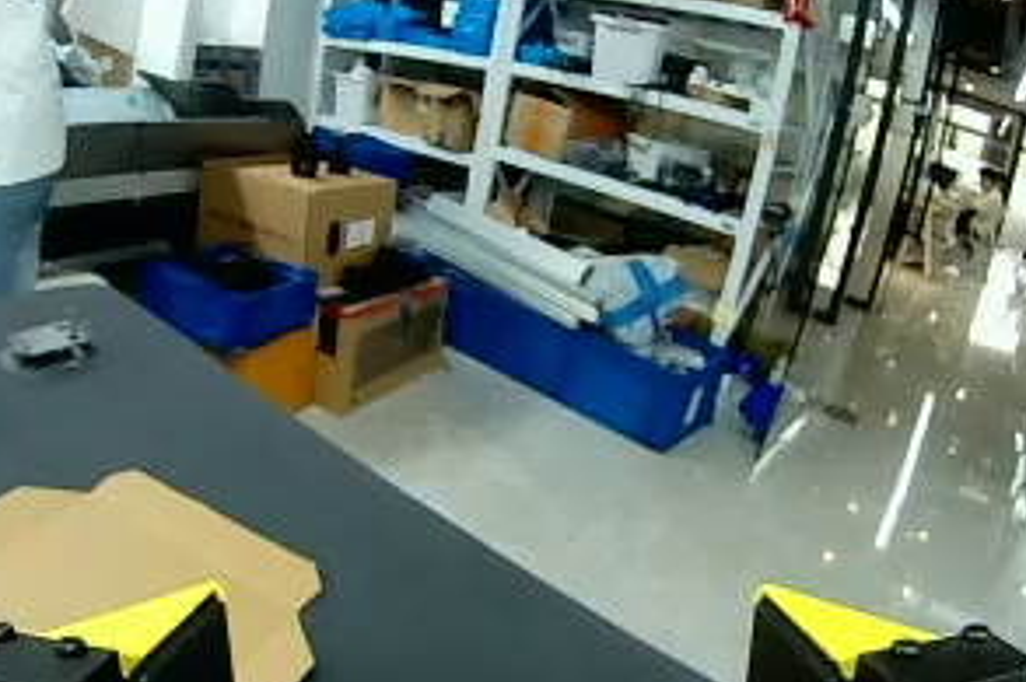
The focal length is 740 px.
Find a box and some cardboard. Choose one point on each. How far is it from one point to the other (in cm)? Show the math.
Box: at (323, 225), depth ~ 208.9 cm
Cardboard: at (541, 124), depth ~ 283.1 cm
Offset in the image plane ~ 85.1 cm
Depth offset = 283.1 - 208.9 = 74.2 cm
Distance = sqrt(offset in the image plane**2 + depth offset**2) = sqrt(85.1**2 + 74.2**2) = 112.9 cm
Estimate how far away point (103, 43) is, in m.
2.834
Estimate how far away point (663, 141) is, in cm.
271.8
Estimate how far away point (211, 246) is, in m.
2.138
